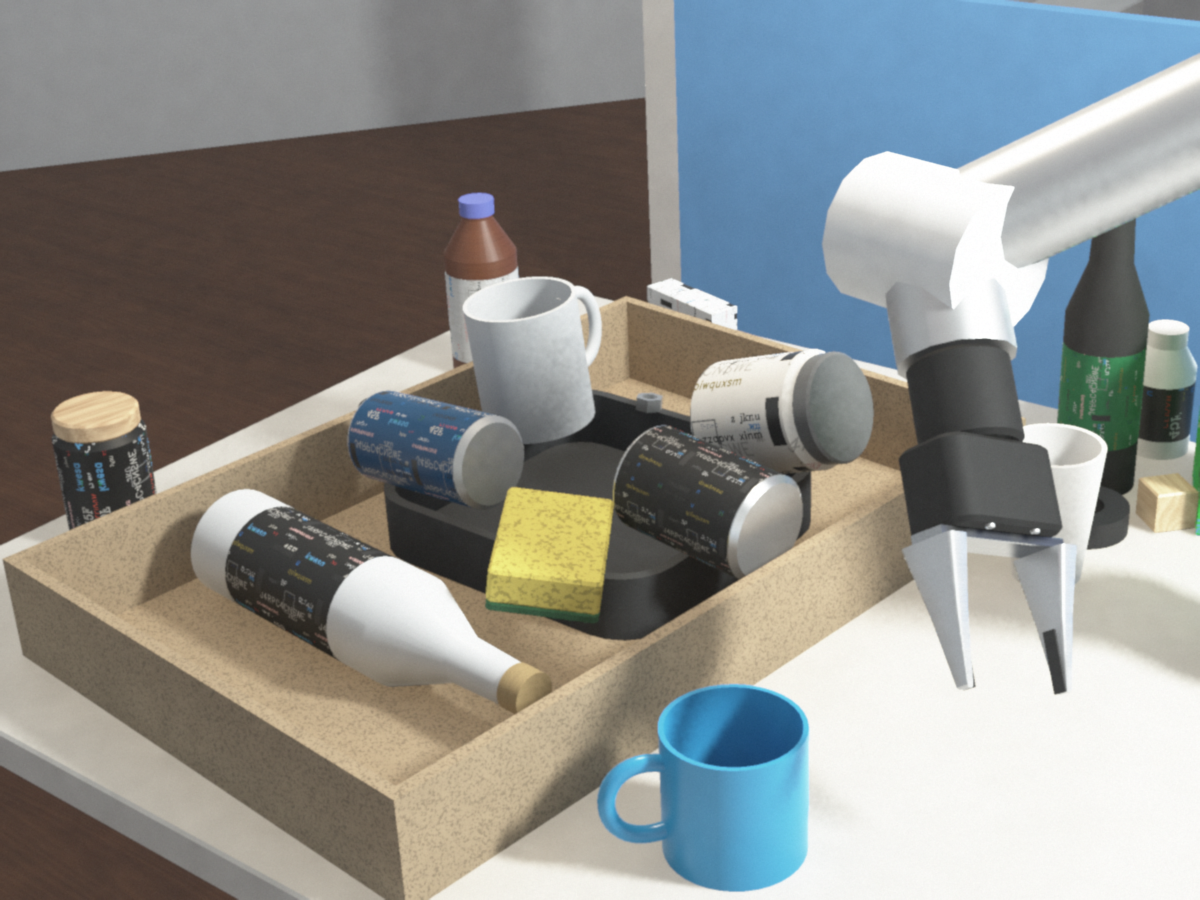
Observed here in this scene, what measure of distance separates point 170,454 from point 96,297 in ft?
2.655

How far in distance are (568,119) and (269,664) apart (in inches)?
143.45

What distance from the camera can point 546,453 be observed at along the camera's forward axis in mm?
1470

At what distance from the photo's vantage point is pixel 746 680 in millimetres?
1159

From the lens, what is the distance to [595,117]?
4718mm

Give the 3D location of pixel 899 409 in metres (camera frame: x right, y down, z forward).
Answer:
(0.229, -0.031, 1.400)

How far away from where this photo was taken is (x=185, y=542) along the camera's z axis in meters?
1.301

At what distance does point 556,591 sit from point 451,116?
3.757 m

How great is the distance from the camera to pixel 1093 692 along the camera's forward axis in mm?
1143

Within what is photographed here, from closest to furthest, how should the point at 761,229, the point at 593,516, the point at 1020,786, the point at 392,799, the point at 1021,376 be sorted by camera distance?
1. the point at 392,799
2. the point at 1020,786
3. the point at 593,516
4. the point at 1021,376
5. the point at 761,229

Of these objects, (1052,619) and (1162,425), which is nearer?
(1052,619)

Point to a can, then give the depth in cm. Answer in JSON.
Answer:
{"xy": [436, 449], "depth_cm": 124.7}

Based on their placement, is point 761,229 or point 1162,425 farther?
point 761,229

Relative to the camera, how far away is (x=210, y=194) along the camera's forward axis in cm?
427.2

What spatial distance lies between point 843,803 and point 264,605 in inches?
16.04

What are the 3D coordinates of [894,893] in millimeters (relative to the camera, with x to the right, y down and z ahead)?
(158, 238, 981)

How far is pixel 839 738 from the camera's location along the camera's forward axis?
3.644 ft

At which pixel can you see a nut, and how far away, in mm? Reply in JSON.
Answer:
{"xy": [649, 402], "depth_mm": 1417}

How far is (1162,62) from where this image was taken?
1605 millimetres
